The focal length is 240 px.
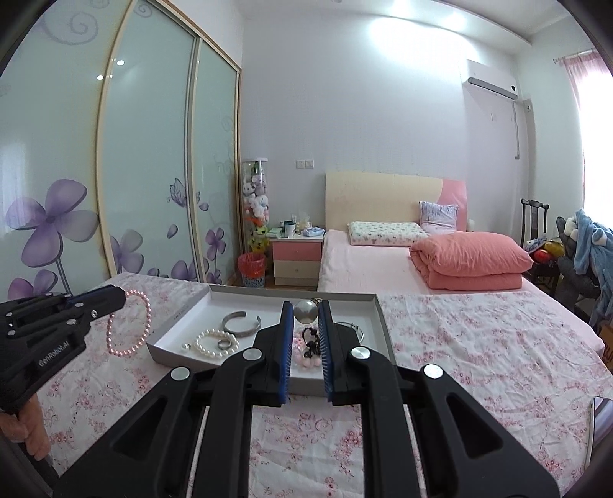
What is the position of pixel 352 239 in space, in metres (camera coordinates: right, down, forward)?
(0.365, -0.069, 1.836)

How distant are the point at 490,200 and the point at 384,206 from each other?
134.7cm

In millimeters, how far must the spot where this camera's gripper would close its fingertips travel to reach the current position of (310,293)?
294

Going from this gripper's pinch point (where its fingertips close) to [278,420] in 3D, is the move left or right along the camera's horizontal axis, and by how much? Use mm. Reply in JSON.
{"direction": "left", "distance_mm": 30}

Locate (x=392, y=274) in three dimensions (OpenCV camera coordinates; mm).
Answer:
(502, 149, 1308)

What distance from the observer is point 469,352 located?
0.27m

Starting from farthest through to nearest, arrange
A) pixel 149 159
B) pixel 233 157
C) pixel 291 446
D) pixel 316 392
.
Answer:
1. pixel 233 157
2. pixel 149 159
3. pixel 316 392
4. pixel 291 446

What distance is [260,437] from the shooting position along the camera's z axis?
175mm

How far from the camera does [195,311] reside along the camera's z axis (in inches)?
15.39

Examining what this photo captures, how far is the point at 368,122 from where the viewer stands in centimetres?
200.7

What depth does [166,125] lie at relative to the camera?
45.10 inches

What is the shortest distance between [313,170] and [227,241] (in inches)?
42.22

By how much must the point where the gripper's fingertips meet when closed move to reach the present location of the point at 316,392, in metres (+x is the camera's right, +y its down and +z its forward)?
(0.010, 0.124, 0.099)

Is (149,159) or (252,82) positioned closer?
(149,159)

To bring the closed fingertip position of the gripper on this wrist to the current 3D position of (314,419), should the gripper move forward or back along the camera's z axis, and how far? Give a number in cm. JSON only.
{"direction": "forward", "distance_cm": 7.2}

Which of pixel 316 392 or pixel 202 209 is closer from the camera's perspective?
pixel 316 392

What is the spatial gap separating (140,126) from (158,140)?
0.18 meters

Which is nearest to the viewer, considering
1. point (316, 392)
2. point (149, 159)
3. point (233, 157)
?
point (316, 392)

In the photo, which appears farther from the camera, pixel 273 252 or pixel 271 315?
pixel 273 252

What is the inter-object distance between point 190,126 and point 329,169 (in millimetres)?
1329

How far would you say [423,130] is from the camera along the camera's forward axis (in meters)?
1.95

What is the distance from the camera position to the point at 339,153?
6.995 feet

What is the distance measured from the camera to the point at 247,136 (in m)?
2.17

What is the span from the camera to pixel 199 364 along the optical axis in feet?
0.78

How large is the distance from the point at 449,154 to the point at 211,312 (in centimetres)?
252.4

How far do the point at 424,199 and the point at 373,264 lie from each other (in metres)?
1.11

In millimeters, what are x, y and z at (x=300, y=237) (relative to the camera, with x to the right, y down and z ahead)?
(-48, -96, 2050)
